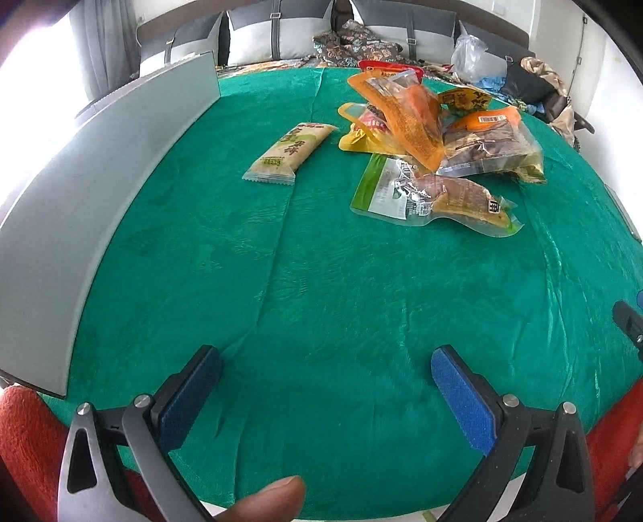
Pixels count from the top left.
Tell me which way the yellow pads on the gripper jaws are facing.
The pads on the gripper jaws are blue, not yellow, and they face inward towards each other.

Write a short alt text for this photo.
A gripper's two open jaws face a green-covered surface with a pile of colourful plastic packets and one lone packet beside it.

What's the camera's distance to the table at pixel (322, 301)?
roughly 5.1 inches

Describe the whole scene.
A wide-angle view shows a large surface draped in wrinkled green material, with a pile of shiny packets towards the far side and a single cream packet to their left. Grey and white cushions line the back, and a pale curved-looking panel runs along the left. Two dark gripper jaws with blue pads reach in from the bottom.

